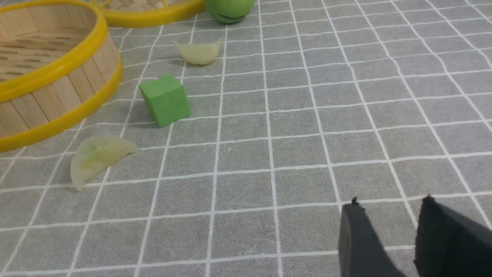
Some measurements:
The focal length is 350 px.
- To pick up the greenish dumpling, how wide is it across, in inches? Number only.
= 1.2
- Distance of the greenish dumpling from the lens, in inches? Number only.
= 12.1
